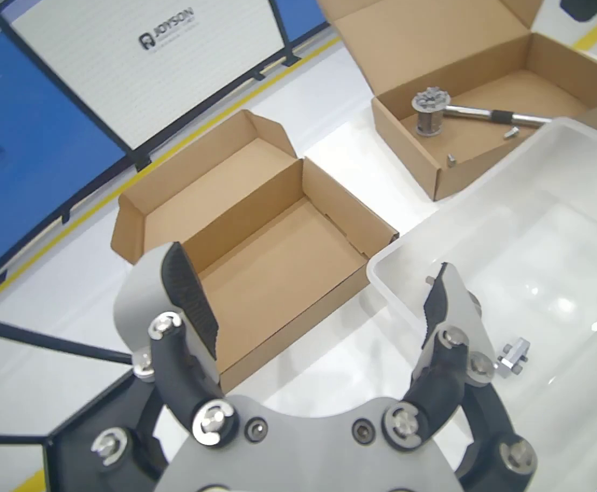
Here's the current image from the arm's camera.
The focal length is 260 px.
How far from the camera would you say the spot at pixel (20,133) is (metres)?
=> 1.327 metres
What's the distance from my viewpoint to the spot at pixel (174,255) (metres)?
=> 0.103 metres
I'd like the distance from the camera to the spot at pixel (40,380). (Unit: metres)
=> 1.012 metres
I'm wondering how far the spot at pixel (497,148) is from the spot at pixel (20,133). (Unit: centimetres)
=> 214.4 centimetres
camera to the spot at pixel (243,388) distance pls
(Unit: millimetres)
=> 318 millimetres
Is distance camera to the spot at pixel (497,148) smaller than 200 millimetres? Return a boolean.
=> false
